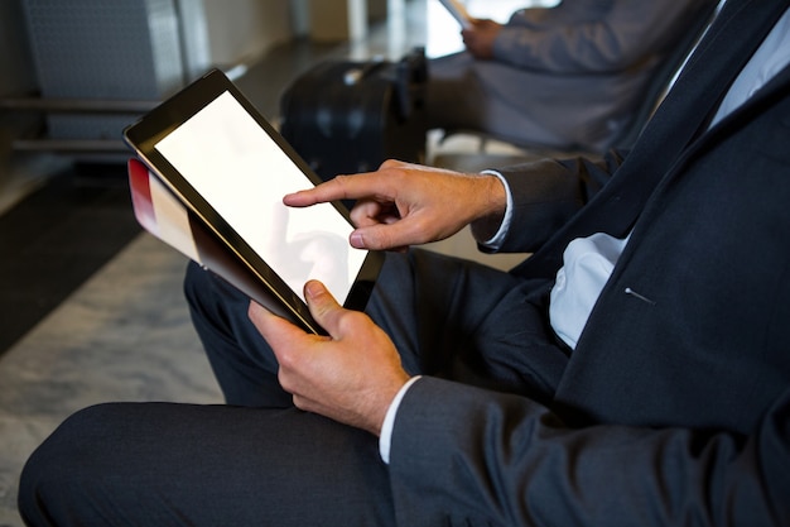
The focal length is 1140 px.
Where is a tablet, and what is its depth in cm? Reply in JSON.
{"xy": [253, 193], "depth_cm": 97.3}
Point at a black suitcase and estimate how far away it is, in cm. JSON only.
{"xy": [357, 114], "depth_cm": 207.2}
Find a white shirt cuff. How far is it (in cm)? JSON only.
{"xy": [391, 421], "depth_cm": 90.2}
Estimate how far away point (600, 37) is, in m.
1.947
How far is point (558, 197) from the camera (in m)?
1.178
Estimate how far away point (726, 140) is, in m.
0.918
